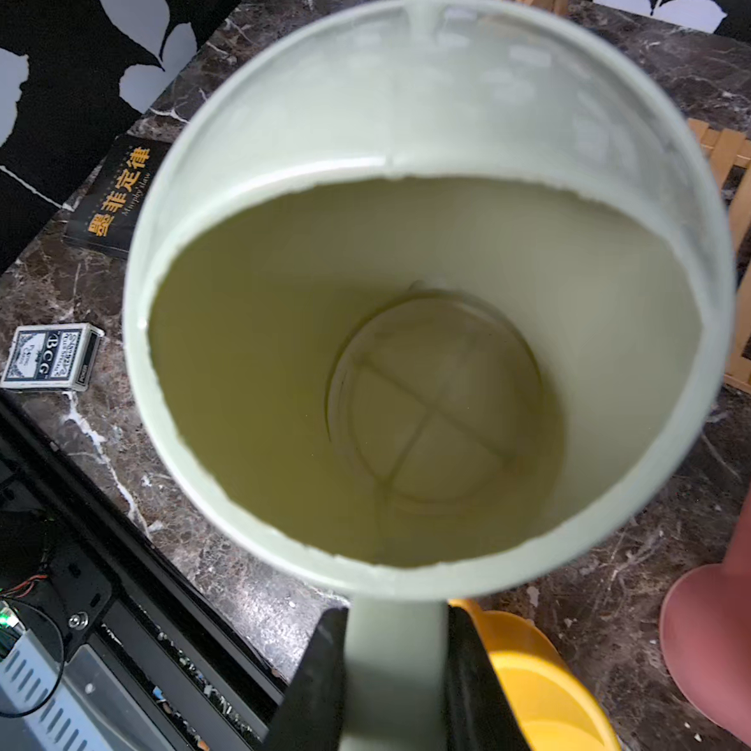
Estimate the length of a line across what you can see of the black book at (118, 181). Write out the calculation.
Physical size ≈ 14.6 cm
Endpoints: (93, 249), (136, 137)
Size in the image = √((136 − 93)² + (249 − 137)²) = 120 px
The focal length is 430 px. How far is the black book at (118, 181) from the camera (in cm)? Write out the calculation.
Distance = focal length × physical size / size in the image = 430 × 14.6 / 120 = 52.3 cm
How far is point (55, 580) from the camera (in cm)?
38.3
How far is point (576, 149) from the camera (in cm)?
6.3
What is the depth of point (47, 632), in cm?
37.1
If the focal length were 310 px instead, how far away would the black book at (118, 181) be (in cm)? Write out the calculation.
Distance = focal length × physical size / size in the image = 310 × 14.6 / 120 = 37.7 cm
